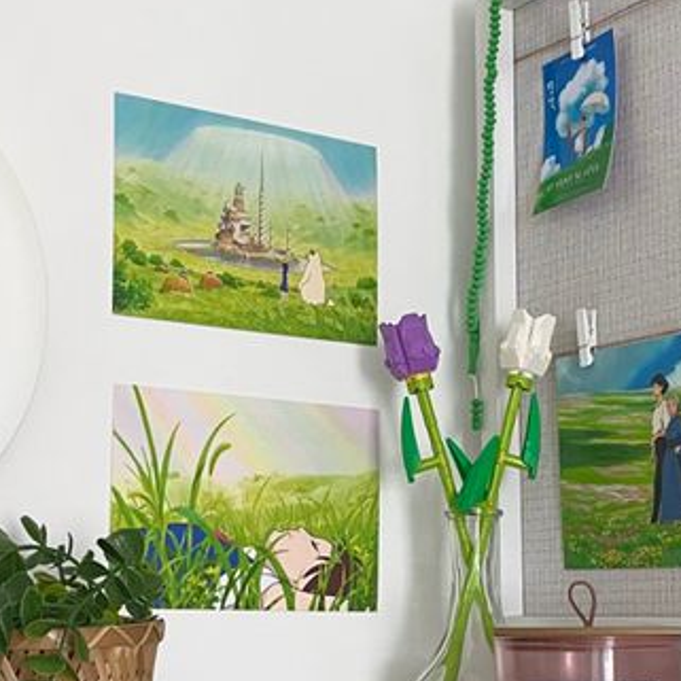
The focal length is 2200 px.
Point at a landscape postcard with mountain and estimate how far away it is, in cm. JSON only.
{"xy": [242, 223], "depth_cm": 109.2}
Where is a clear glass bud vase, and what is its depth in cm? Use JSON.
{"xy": [459, 675], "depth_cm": 106.4}
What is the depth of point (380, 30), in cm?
115.7
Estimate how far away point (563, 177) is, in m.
1.091
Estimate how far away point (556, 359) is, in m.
1.097
